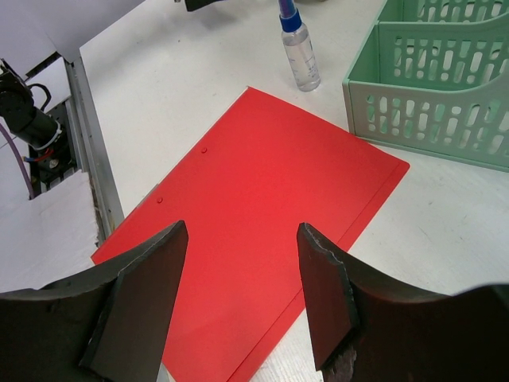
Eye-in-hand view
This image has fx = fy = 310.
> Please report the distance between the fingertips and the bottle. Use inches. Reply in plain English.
I estimate 11.4in.
